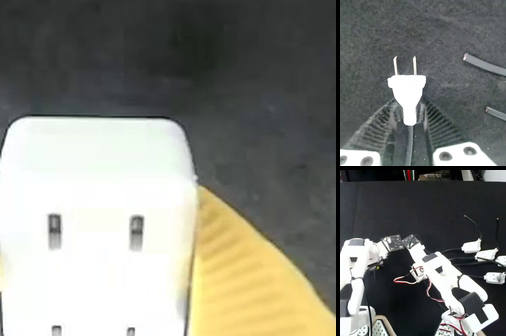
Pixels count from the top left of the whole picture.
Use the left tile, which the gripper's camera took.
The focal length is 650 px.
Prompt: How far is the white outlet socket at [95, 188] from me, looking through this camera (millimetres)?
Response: 107 millimetres

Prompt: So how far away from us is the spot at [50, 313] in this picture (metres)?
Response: 0.122 metres

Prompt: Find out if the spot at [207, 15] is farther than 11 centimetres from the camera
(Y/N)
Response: Y

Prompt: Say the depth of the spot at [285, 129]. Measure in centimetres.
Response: 15.5 centimetres

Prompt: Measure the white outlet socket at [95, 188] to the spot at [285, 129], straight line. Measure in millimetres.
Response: 62 millimetres

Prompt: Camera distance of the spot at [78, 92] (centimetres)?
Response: 15.5 centimetres

